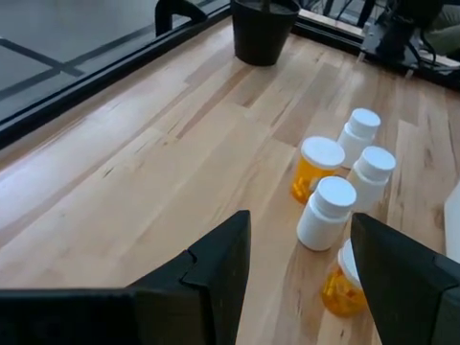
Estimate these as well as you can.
Input: If the photo were mistakenly rotated 180 degrees and then flipped left-to-right, which side of centre would the bottle at pixel (325, 216) be on, right or left?
A. right
B. left
Output: A
Input: Does the bottle at pixel (325, 216) appear somewhere other than right of the photo's centre?
A. yes
B. no
Output: B
Input: Measuring sideways from the white cap at pixel (323, 152), which edge of the frame, left or right, could a ruler reach only in the longest distance?
A. right
B. left
Output: B
